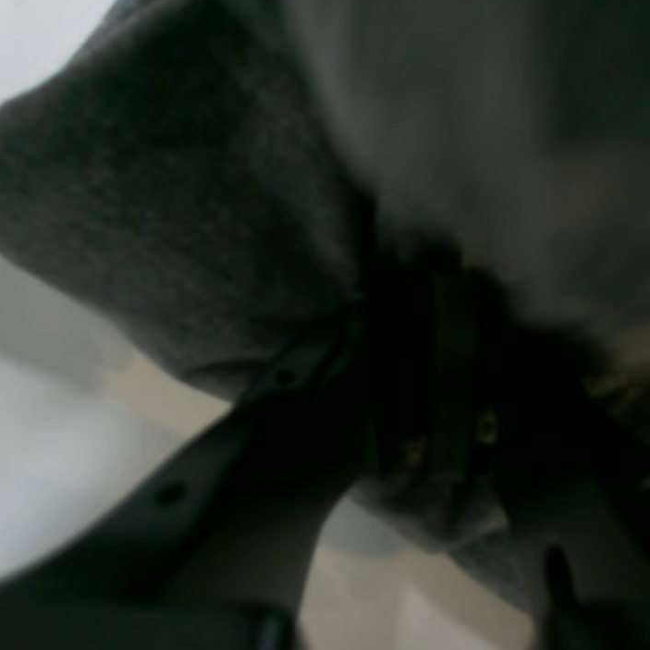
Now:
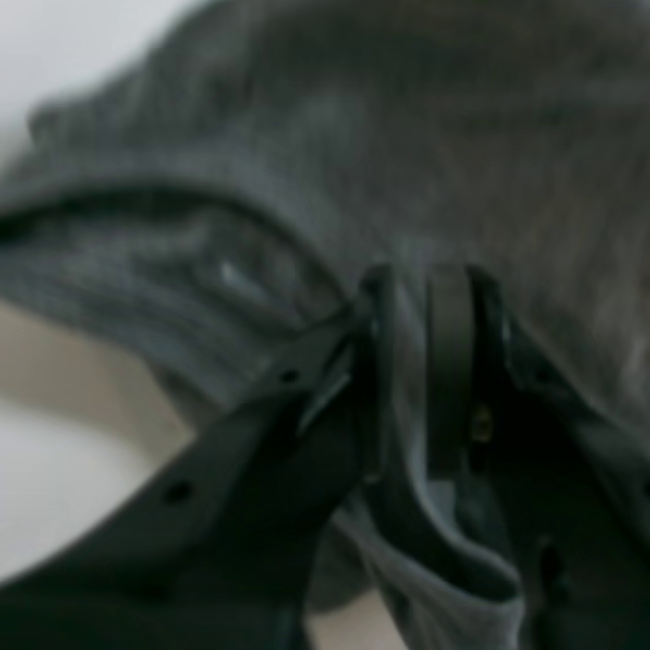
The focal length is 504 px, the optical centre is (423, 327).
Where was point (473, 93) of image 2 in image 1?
out of view
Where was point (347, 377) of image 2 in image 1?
on the gripper
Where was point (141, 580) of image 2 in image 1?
on the gripper
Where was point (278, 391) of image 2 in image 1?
on the gripper
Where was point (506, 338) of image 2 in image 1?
on the gripper
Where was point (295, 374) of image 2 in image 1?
on the gripper
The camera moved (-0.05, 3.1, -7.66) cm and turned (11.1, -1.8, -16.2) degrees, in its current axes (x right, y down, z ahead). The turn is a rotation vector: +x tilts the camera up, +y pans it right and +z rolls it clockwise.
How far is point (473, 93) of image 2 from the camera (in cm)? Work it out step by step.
Match in image 1: out of view, so can't triangulate
Depth ≈ 17.0 cm
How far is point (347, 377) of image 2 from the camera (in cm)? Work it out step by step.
Match in image 1: it moves with the camera, so can't triangulate
Depth ≈ 8.7 cm
